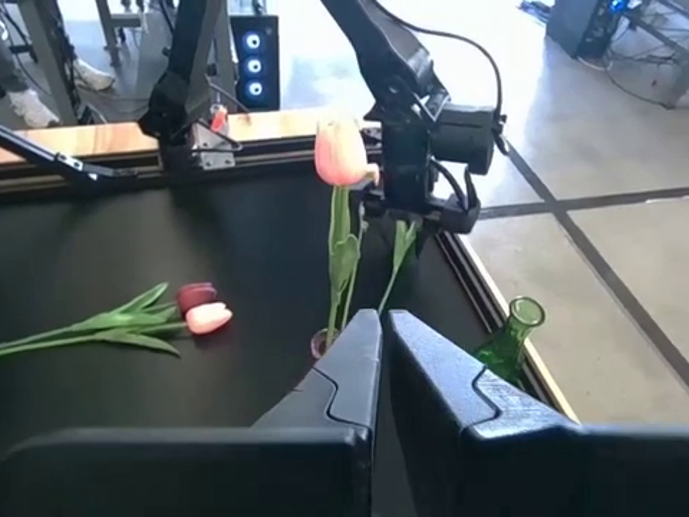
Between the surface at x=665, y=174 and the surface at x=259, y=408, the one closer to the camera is the surface at x=259, y=408.
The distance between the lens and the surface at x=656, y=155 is 2452 mm.
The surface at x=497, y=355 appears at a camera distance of 512 mm.
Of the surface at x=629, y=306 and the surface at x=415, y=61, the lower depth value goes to the surface at x=415, y=61.
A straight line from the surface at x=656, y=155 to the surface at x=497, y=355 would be 2532 mm long.
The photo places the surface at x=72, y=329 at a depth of 546 mm.
